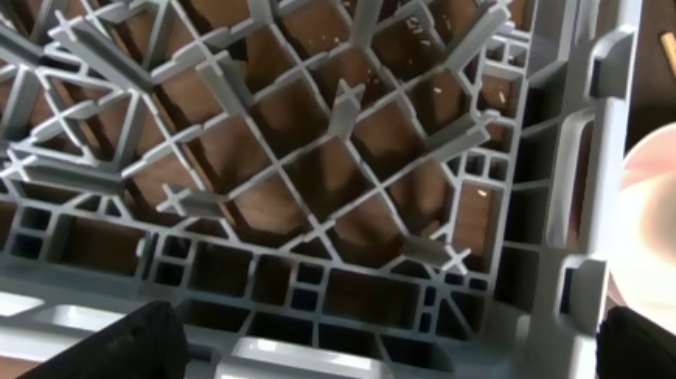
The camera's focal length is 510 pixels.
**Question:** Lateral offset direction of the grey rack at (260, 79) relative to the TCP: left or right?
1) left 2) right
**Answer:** 1)

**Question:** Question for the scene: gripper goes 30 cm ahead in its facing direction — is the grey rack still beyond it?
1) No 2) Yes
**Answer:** 1)

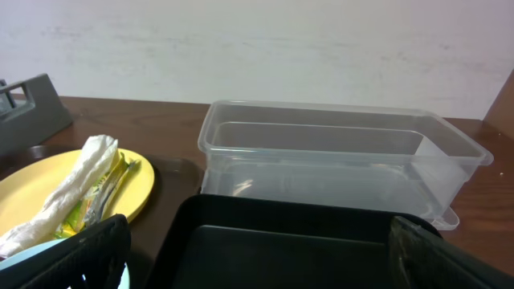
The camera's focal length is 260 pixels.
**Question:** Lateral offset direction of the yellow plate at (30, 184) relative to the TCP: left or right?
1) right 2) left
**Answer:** 2)

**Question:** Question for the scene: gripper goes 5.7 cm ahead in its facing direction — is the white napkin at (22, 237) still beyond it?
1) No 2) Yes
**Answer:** 2)

